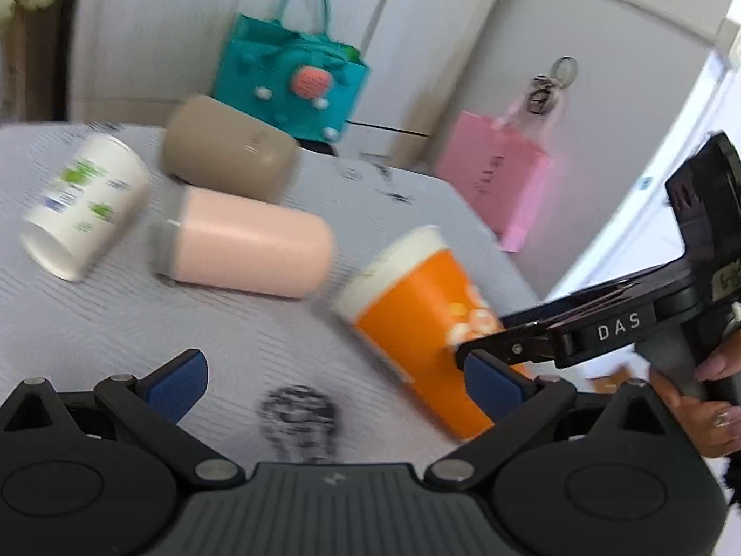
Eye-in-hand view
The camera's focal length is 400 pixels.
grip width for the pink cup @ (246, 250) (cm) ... 5.9
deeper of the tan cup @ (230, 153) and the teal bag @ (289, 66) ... teal bag
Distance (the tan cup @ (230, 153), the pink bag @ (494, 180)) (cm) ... 77.9
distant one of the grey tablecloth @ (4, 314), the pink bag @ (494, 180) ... pink bag
